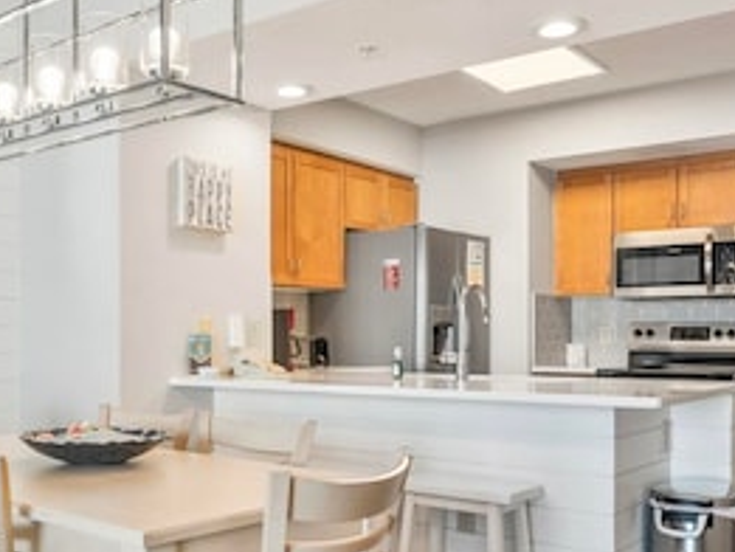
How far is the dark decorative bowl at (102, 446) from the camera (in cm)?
243.2
